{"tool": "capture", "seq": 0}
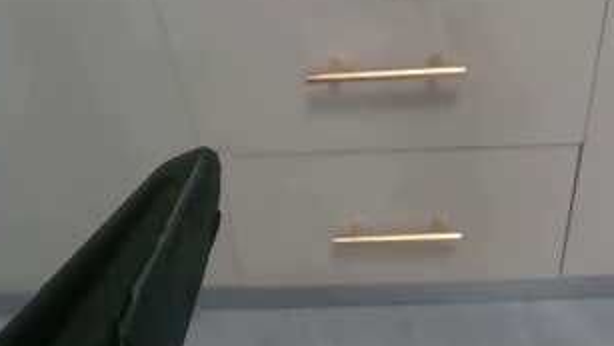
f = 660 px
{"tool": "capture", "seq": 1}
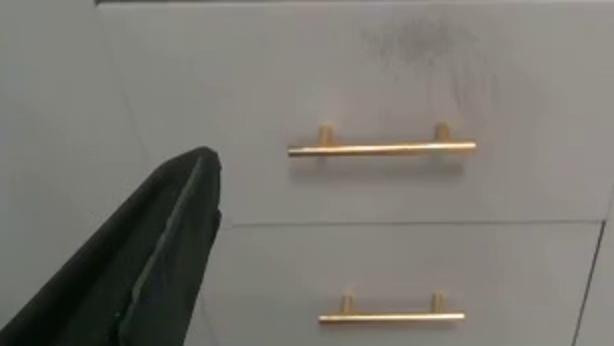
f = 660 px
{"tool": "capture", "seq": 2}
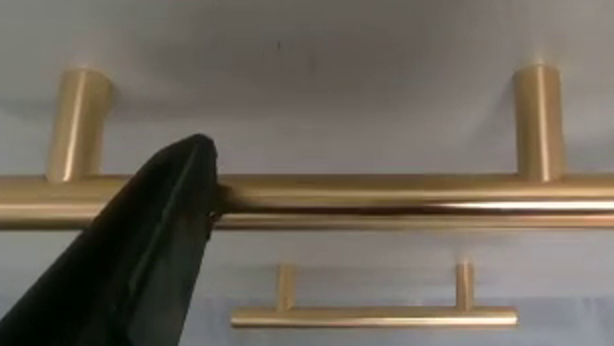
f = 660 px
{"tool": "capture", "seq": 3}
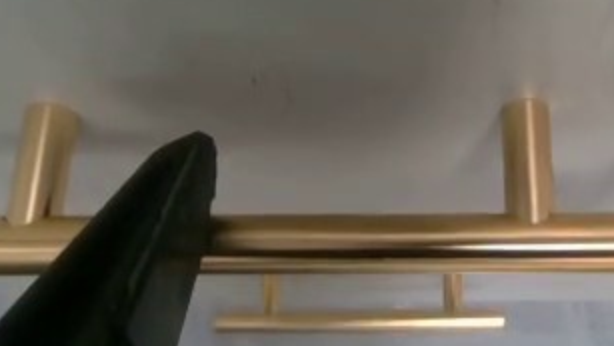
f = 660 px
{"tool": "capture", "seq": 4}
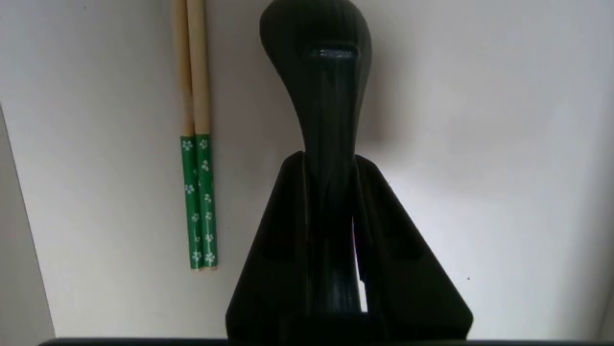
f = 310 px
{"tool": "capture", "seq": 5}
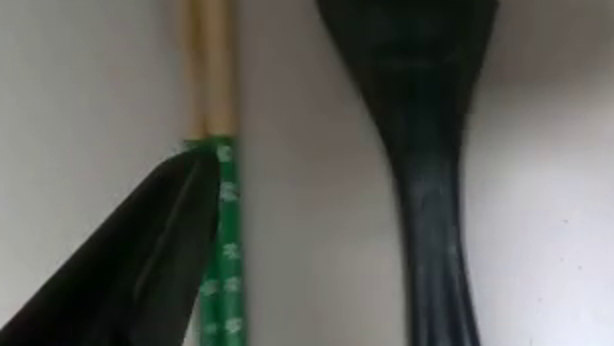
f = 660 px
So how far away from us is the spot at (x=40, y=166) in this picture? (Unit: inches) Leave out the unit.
8.1
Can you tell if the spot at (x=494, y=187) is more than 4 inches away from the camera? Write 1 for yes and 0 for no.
1
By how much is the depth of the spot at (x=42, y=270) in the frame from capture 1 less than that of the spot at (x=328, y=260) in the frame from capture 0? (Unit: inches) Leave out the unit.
4.8
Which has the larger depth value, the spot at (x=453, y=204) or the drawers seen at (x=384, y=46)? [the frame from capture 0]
spot at (x=453, y=204)
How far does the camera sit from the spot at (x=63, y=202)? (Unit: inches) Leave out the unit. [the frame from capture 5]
8.2
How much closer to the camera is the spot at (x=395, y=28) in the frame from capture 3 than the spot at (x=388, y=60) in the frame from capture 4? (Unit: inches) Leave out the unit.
1.1
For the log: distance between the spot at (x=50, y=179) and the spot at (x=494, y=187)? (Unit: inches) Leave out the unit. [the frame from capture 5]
5.1
